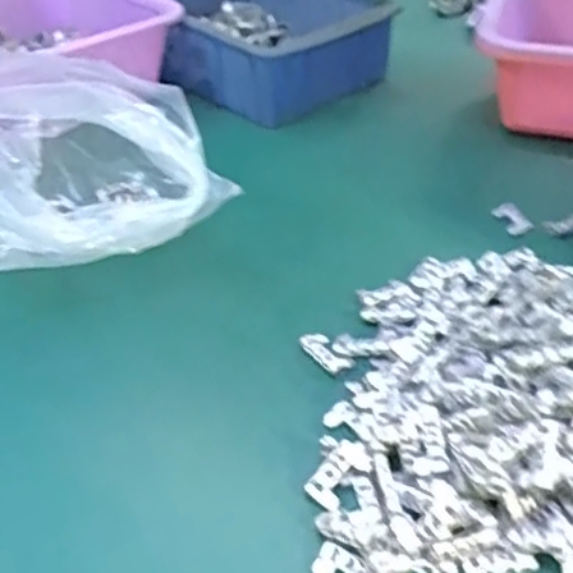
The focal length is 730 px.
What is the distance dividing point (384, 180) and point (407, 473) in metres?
0.28

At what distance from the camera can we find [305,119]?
0.63 meters

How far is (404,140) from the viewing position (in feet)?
2.04

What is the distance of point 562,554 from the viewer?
302 mm

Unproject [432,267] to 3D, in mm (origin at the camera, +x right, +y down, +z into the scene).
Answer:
(91, -12, 457)

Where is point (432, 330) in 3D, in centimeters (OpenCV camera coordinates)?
(8.0, 2.4, 40.1)

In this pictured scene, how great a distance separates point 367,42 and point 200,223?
0.27 meters

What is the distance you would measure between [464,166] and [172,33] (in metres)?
0.29

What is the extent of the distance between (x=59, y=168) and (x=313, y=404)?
0.917ft

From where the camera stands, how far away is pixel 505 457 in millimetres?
311

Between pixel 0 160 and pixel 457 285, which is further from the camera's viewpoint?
pixel 0 160

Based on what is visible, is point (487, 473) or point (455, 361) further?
point (455, 361)

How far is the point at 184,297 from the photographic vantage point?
448 millimetres

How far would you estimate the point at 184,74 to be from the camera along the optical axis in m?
0.69

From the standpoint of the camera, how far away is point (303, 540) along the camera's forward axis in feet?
1.05

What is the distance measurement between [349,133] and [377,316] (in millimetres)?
248

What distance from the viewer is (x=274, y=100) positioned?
61.0 centimetres

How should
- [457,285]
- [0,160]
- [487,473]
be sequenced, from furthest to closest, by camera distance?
[0,160] → [457,285] → [487,473]

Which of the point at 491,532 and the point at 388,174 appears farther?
the point at 388,174

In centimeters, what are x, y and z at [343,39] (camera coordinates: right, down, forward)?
(4.9, -21.2, 62.4)

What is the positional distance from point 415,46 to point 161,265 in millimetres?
451

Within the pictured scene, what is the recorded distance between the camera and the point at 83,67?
0.45 meters

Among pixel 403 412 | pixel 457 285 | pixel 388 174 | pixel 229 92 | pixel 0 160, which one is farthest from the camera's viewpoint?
pixel 229 92
